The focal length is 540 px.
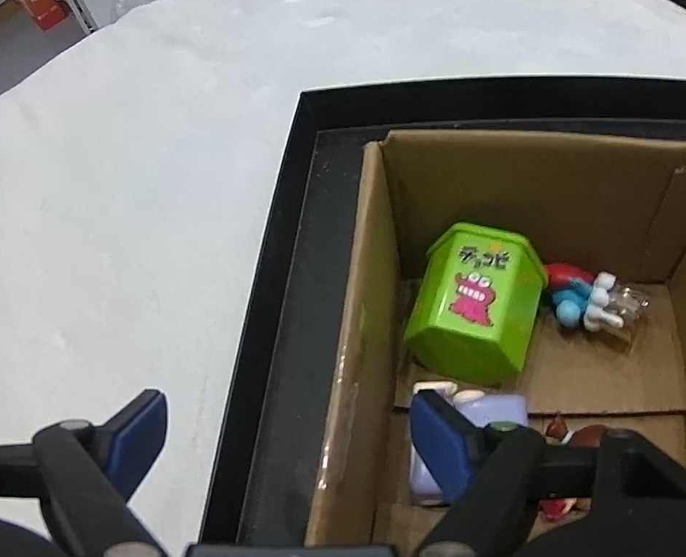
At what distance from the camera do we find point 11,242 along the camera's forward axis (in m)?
0.376

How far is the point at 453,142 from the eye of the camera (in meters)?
0.194

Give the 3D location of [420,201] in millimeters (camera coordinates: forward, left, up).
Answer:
(220, -32, 32)

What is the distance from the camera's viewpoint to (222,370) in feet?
0.910

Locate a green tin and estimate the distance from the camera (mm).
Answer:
[476,307], 199 mm

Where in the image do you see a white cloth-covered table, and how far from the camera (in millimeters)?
(124, 165), 393 millimeters

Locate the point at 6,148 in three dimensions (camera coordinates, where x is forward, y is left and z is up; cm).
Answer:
(45.8, 33.7, 13.3)

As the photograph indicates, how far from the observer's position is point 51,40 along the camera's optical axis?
5.423ft

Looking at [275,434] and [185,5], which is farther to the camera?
[185,5]

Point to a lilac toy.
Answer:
(497,410)

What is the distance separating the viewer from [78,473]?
0.246ft

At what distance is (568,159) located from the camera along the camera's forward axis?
0.622 feet

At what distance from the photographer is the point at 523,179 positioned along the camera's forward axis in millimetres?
202

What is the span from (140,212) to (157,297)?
3.16 inches

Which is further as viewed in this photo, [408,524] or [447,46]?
[447,46]

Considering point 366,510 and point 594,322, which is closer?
point 366,510

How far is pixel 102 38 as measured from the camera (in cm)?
53.6

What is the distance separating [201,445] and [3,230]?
279 millimetres

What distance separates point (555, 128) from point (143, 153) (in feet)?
0.992

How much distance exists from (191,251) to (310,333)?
0.348ft
